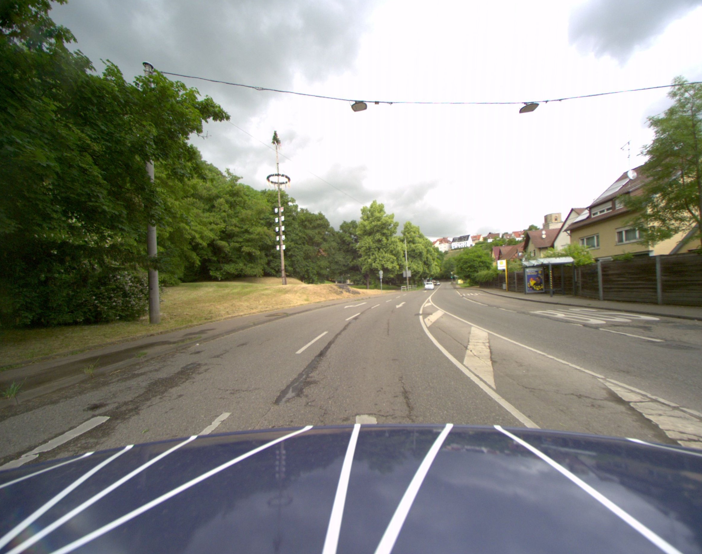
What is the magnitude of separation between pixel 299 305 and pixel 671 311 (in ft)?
61.8

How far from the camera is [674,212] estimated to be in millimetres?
11106

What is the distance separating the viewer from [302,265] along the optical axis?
4974 centimetres

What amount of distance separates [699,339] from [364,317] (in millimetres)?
10833

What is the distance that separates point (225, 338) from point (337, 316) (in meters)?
6.56

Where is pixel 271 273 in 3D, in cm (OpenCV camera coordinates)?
(-1437, -54, 4993)

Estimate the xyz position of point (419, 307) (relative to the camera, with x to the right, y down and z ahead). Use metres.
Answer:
(4.44, 2.00, 17.49)

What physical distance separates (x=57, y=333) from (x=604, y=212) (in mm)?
39325

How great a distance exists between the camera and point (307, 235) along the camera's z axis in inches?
2374

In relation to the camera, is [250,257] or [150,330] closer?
[150,330]

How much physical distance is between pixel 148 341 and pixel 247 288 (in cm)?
1991

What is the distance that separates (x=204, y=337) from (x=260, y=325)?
254cm

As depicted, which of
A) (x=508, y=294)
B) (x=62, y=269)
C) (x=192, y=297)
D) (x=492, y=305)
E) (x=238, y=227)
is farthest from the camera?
(x=238, y=227)

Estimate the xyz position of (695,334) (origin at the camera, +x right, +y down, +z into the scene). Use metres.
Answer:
(9.37, 1.55, 7.10)

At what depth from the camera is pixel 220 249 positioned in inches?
1577

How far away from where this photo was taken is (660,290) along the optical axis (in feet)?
36.0

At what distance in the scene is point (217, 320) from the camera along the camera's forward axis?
40.6 ft

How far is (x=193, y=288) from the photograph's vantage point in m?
25.1

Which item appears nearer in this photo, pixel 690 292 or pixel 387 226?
pixel 690 292

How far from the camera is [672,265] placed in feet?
34.4

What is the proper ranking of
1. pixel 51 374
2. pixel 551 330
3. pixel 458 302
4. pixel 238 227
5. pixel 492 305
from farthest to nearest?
pixel 238 227 → pixel 458 302 → pixel 492 305 → pixel 551 330 → pixel 51 374

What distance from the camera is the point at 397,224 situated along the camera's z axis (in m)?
45.0

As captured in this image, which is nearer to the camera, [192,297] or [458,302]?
[192,297]
